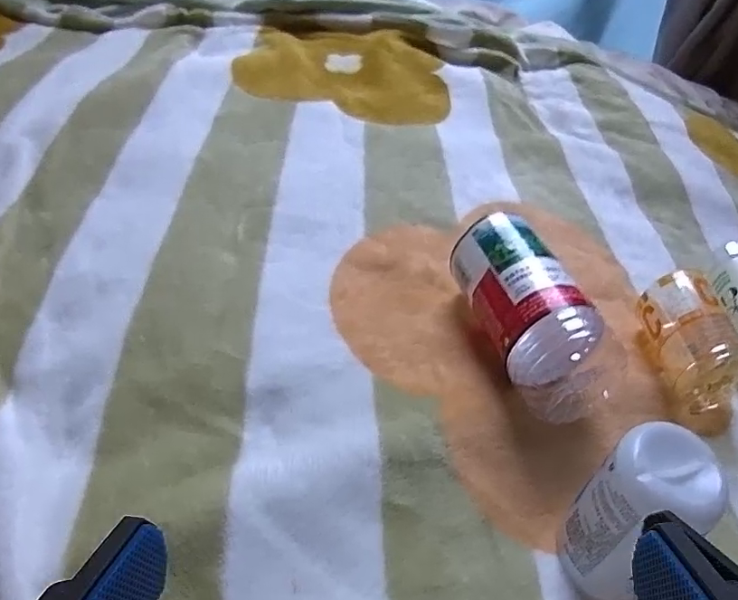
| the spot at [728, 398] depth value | 32.5 centimetres |
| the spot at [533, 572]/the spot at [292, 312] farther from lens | The spot at [292, 312] |
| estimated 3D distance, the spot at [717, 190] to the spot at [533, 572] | 52.6 centimetres |
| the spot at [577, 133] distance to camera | 58.6 centimetres |
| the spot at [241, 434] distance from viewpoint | 26.4 centimetres |
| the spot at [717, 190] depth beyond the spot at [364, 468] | 28.9 centimetres |
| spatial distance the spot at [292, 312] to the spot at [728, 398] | 30.0 centimetres |
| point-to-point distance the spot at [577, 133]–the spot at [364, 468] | 48.7 centimetres |
